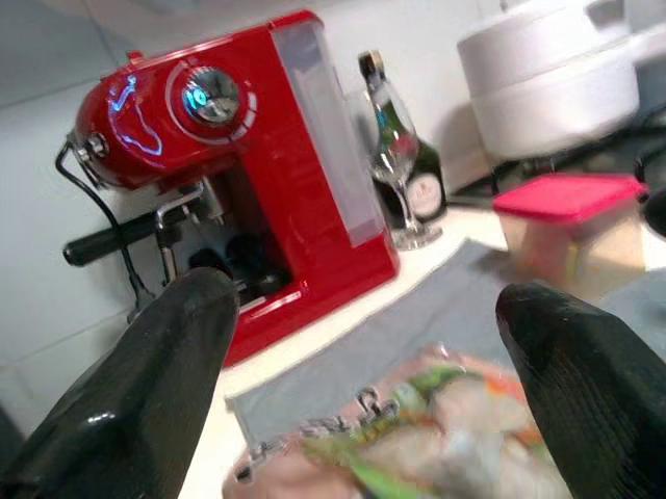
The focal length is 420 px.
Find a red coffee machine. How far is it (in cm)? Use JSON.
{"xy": [234, 122], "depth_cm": 36.9}
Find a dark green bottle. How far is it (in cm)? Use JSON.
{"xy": [427, 194], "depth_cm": 57.3}
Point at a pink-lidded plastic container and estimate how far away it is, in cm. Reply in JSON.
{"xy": [569, 226], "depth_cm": 26.6}
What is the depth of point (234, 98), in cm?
36.4
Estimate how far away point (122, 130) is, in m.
0.34
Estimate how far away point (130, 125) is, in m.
0.34
